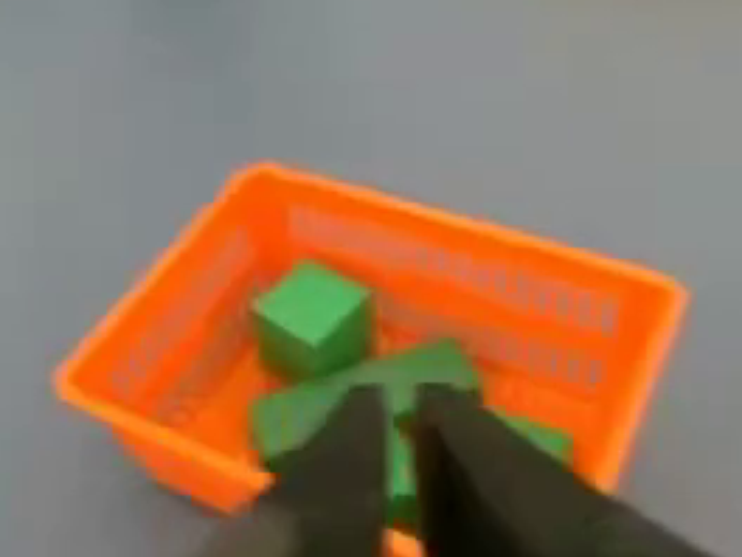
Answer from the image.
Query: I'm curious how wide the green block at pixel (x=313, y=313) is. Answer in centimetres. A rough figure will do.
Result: about 4cm
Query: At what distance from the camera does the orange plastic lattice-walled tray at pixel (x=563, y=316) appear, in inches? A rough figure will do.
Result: about 11in
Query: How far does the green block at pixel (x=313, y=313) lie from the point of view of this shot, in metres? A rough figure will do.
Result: about 0.29m
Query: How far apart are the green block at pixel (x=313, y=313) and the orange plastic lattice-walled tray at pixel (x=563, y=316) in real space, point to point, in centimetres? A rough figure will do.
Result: about 8cm
